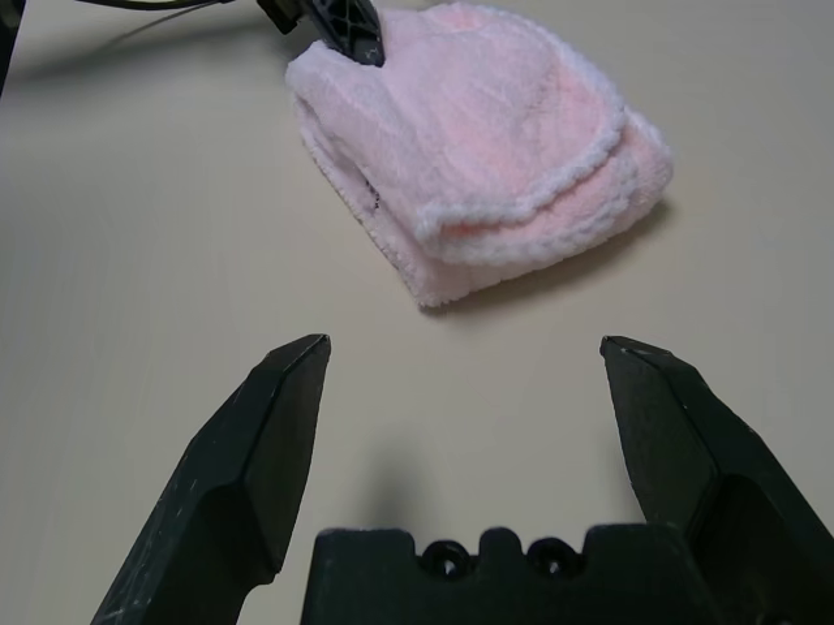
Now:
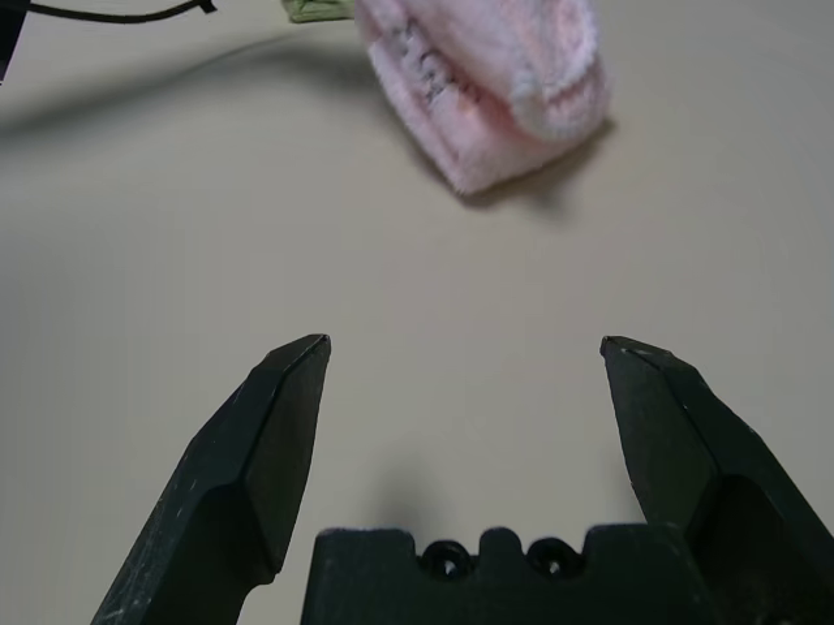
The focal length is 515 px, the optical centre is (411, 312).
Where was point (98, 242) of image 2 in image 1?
[137, 169]
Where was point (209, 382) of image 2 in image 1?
[249, 301]
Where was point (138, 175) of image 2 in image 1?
[173, 105]
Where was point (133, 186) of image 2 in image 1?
[168, 116]
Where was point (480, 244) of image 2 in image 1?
hidden
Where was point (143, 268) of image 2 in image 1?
[183, 195]
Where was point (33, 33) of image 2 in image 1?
out of view
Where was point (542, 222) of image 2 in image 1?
hidden
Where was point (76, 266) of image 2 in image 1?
[117, 190]
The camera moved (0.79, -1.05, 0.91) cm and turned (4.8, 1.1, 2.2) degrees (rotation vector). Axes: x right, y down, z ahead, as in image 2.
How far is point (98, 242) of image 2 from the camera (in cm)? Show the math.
In image 1: (137, 169)
Lens distortion: small
With the camera's turn undone = (137, 169) rotated by (-4.8, -1.1, -2.2) degrees = (125, 224)
Parallax in x = 125 - 98 = 27 px
Pixels from centre = 125 - 411 = -286 px
Depth = (focal length · move right - pixels from centre · move ahead) / parallax = (515 · 0.79 - (-286) · 0.91) / 27 = (406.85 - (-260.26)) / 27 = 667.11 / 27 = 24.7 cm
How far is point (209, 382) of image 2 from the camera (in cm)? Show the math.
In image 1: (249, 301)
Lens distortion: small
With the camera's turn undone = (249, 301) rotated by (-4.8, -1.1, -2.2) degrees = (238, 351)
Parallax in y = 351 - 382 = -31 px
Pixels from centre = 351 - 312 = 39 px
Depth = (focal length · move down - pixels from centre · move ahead) / parallax = (515 · (-1.05) - 39 · 0.91) / (-31) = (-540.75 - 35.49) / (-31) = -576.24 / (-31) = 18.6 cm
